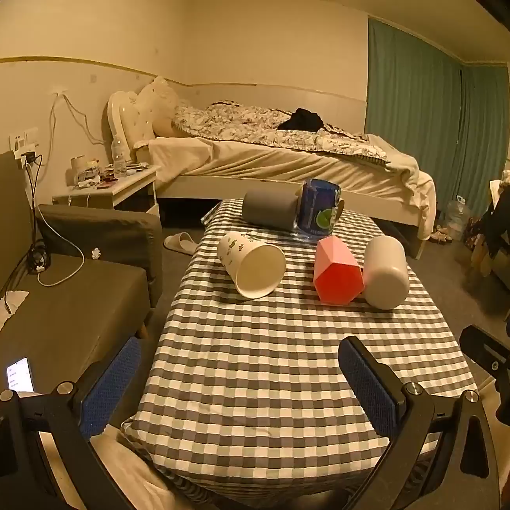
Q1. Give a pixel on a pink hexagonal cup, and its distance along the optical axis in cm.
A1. (336, 272), 27.6 cm

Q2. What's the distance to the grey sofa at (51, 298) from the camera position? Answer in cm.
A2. 54.2 cm

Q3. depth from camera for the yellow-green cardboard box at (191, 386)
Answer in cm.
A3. yellow-green cardboard box not found

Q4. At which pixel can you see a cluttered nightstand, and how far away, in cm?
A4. (107, 188), 85.8 cm

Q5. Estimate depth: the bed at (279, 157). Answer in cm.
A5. 121.7 cm

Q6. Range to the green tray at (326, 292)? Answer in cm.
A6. not in view

